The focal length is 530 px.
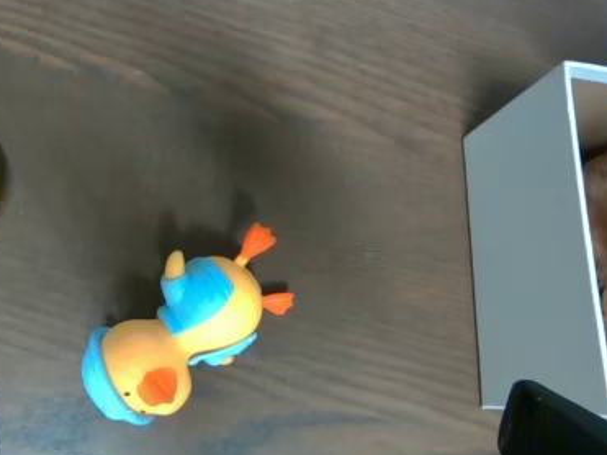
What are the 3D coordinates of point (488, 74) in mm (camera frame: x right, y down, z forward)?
(140, -117, 423)

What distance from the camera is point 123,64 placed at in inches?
13.39

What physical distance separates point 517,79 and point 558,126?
0.141 meters

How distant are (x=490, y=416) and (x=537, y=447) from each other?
282 millimetres

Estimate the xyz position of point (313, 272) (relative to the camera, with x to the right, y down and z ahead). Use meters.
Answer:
(0.005, 0.028, 0.339)

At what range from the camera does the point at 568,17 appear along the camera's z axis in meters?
0.463

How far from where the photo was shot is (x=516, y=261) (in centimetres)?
32.9

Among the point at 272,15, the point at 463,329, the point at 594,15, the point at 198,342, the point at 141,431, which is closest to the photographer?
the point at 198,342

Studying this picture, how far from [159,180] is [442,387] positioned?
0.219m

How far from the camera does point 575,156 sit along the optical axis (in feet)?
0.953

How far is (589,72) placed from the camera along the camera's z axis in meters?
0.311

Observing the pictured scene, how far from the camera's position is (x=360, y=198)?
363 millimetres

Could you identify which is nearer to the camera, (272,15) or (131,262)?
(131,262)

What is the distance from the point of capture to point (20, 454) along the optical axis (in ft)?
0.869

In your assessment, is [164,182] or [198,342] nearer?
[198,342]

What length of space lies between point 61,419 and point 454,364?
0.781 feet

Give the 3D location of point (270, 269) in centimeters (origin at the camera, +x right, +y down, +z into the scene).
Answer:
(-2.1, 2.6, 33.1)

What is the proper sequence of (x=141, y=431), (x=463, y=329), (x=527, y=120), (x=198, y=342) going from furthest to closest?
(x=463, y=329)
(x=527, y=120)
(x=141, y=431)
(x=198, y=342)

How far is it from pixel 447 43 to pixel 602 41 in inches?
5.70

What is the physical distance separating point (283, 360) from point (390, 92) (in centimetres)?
20.6

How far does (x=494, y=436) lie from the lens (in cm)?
34.4

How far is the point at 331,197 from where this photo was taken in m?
0.357
